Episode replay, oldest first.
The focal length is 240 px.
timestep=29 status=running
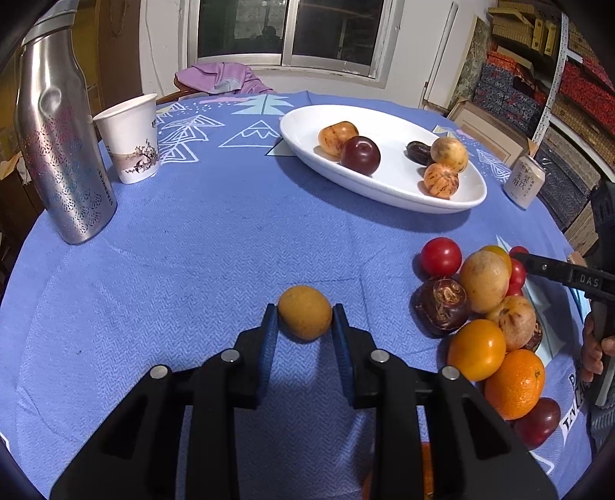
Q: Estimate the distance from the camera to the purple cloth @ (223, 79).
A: 73.9 cm
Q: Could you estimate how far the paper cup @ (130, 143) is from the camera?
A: 16.4 cm
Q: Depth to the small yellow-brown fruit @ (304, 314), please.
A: 11.0 cm
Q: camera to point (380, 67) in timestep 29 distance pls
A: 105.9 cm
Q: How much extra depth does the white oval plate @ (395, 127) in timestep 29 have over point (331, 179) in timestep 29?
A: 12.4 cm
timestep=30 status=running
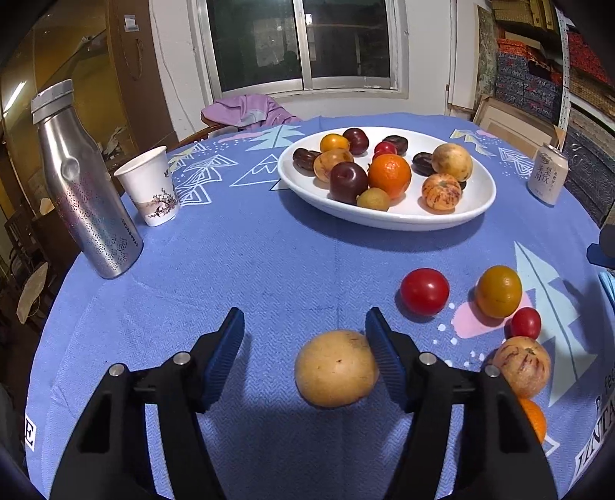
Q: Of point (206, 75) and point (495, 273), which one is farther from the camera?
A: point (206, 75)
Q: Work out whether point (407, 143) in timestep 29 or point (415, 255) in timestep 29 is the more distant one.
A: point (407, 143) in timestep 29
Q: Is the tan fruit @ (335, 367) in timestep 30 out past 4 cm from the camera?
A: yes
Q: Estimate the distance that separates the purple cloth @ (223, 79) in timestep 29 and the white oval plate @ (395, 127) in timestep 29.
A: 82.2 cm
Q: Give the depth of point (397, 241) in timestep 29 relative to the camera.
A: 18.0 cm
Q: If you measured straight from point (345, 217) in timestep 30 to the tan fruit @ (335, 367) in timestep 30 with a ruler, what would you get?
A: 12.4 cm
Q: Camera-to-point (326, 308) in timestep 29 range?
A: 11.4 cm
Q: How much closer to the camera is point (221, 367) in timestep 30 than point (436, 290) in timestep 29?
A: 5.0 cm
